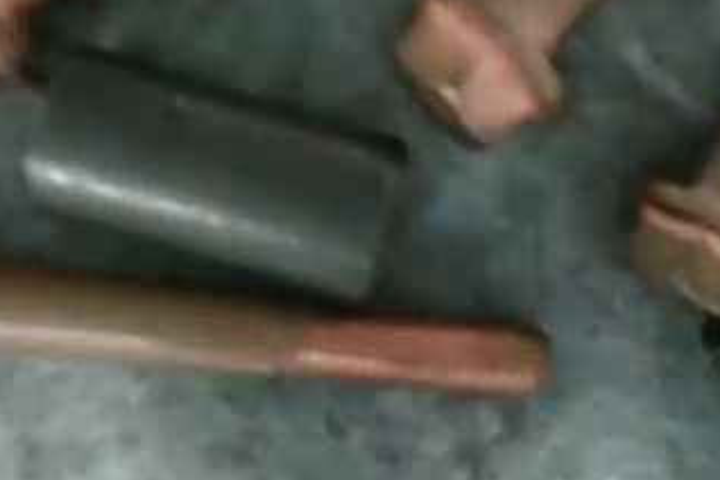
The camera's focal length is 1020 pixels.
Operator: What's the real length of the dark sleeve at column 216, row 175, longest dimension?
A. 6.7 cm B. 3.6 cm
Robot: B
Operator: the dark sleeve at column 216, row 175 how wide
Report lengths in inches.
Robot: 0.7 in
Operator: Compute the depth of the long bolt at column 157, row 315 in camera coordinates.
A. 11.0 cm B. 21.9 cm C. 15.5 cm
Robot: A
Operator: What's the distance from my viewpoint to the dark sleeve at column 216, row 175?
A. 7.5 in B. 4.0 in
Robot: B
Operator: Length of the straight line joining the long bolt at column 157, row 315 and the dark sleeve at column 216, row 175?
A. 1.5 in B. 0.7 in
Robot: B
